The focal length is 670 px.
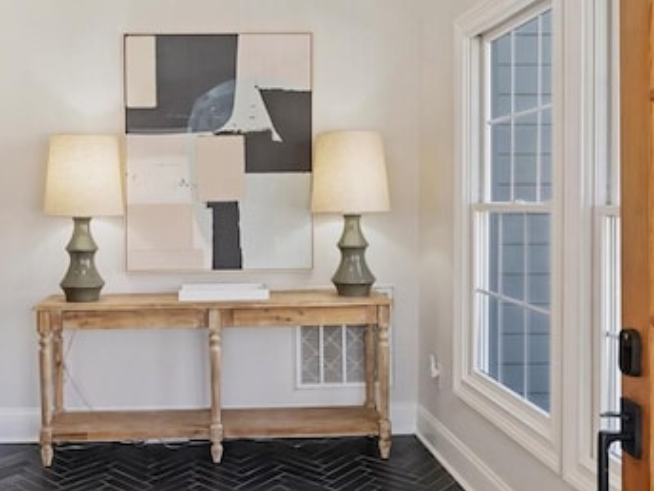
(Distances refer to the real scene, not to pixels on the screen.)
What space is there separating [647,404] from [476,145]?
230 cm

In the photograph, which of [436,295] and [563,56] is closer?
[563,56]

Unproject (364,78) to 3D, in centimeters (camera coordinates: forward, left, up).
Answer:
(399, -21, 99)

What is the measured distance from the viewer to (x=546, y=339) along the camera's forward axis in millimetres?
2948

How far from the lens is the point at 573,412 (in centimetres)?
252

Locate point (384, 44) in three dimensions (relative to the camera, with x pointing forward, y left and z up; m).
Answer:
(4.01, -0.33, 1.19)

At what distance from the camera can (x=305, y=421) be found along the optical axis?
3.73 m

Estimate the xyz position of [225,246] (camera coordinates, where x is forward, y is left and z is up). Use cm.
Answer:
(388, 60, 0)

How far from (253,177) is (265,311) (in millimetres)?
823

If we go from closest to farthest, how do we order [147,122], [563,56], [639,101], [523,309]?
[639,101]
[563,56]
[523,309]
[147,122]

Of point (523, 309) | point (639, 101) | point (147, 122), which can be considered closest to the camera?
point (639, 101)

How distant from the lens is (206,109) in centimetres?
381

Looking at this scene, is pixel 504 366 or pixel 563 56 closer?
pixel 563 56

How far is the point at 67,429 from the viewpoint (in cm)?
349

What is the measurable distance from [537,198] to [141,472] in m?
2.33

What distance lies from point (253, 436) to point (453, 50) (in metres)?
2.28

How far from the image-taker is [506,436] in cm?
304

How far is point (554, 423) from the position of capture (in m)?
2.63

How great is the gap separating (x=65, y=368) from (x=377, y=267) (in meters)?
1.93

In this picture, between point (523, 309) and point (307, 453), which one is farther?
point (307, 453)

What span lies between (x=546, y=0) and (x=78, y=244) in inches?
98.2

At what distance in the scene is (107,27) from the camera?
12.1 ft

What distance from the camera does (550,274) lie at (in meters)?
2.75
